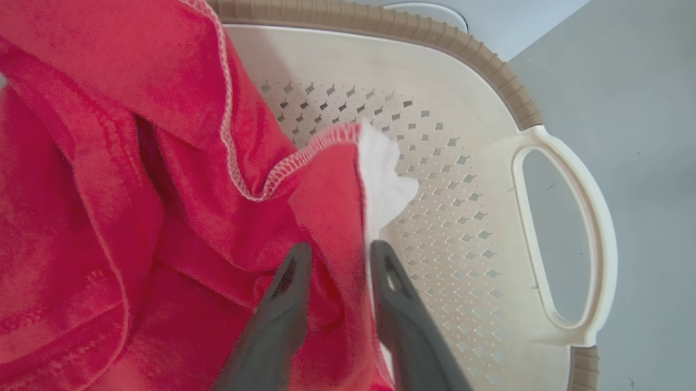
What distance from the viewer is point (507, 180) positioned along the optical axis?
0.610 feet

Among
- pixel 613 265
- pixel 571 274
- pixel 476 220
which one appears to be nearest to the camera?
pixel 613 265

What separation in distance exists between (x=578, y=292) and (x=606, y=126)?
23.6 centimetres

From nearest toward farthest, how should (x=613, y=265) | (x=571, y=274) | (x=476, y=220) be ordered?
(x=613, y=265)
(x=476, y=220)
(x=571, y=274)

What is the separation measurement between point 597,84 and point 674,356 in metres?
0.367

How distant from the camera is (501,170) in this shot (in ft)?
0.612

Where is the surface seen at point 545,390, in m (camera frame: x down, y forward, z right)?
(0.102, 0.171, 0.103)

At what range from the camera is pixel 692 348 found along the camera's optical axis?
41.6cm

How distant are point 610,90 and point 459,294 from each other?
443 mm

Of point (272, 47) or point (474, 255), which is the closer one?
point (272, 47)

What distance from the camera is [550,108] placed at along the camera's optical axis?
1.369 feet

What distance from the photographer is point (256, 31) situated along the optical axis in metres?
0.148

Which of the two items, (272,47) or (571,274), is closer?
(272,47)

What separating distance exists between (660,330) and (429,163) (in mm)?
430

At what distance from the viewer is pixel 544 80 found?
0.425m

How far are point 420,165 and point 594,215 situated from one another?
9.7cm

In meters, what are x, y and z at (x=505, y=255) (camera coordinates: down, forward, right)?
(0.035, 0.195, 0.091)

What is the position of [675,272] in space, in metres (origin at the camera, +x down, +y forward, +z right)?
(0.103, 0.433, 0.436)

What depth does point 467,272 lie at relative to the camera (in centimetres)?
21.6

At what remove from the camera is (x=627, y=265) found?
40.6cm

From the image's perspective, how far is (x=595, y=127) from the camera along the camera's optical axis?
1.448ft

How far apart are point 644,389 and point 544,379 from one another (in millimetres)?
344

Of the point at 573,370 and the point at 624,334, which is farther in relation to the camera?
the point at 624,334
